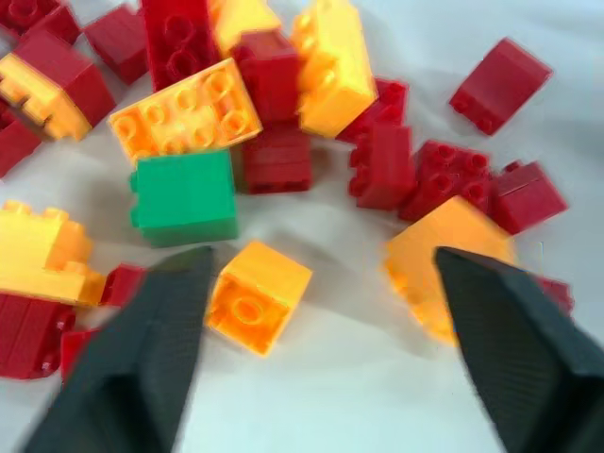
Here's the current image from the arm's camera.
Camera-wise, the spot at column 263, row 144 or the small green studded plastic block at column 186, row 197, which is closer?
The small green studded plastic block at column 186, row 197
Which object has the greater depth, the spot at column 68, row 342 or the spot at column 490, row 278?
The spot at column 68, row 342
Work out how far the spot at column 214, row 336 is from the camera's viewpoint.
15.0 cm
please estimate depth for the spot at column 54, row 80
15.3 cm
What's the straight distance from the small green studded plastic block at column 186, row 197 over to the spot at column 54, row 80?
8.0 cm
How far into the scene is the spot at column 325, row 75, counting from the camera?
15.0 cm
For this image, determine the depth of the spot at column 242, row 397.
14.1 cm
